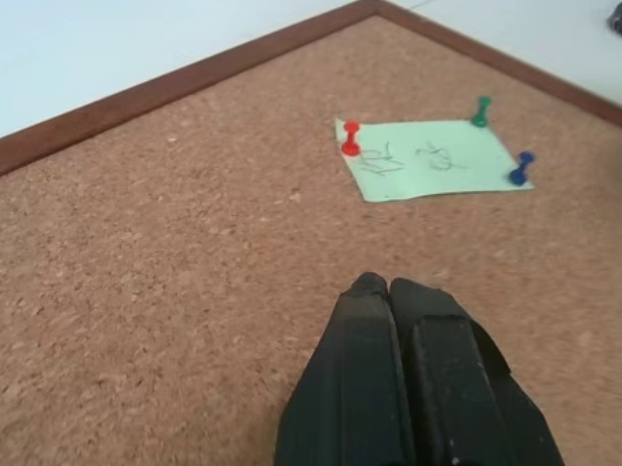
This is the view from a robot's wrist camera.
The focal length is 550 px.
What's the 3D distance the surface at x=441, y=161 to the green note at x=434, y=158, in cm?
about 0.3 cm

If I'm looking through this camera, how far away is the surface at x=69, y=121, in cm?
about 22.0 cm

